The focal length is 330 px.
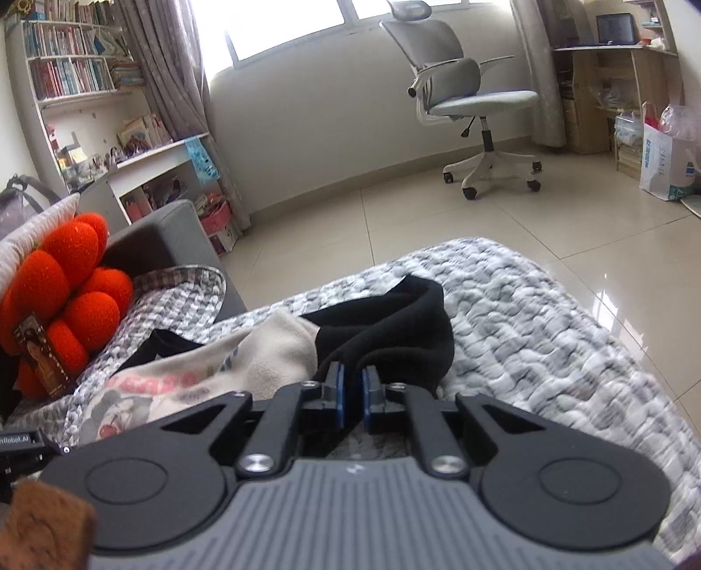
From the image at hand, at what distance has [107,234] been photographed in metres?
0.58

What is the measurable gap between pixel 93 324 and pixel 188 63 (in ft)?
5.88

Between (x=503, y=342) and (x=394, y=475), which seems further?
(x=503, y=342)

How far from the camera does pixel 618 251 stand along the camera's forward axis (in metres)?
0.82

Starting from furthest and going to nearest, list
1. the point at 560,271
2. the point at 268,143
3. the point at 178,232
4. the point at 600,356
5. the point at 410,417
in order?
1. the point at 268,143
2. the point at 560,271
3. the point at 178,232
4. the point at 600,356
5. the point at 410,417

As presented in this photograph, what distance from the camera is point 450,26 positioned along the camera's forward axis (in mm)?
1475

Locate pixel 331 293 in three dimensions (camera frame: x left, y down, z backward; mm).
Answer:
(24, 3, -368)

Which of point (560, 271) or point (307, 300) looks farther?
point (560, 271)

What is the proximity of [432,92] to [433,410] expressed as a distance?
5.387 ft

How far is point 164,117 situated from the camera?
5.243 ft

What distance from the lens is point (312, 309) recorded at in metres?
0.35

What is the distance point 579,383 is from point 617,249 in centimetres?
101.2

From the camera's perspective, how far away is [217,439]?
0.209 ft

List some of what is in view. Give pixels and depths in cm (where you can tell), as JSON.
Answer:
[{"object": "paper bag", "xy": [662, 158]}, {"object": "black garment", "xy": [394, 333]}, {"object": "office chair", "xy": [465, 101], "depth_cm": 125.4}, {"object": "beige garment", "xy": [263, 355]}]

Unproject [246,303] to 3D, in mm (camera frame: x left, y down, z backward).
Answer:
(446, 53, -1329)

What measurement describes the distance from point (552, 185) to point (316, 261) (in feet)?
4.01

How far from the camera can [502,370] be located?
0.21 m

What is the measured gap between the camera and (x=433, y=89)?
1.32 m
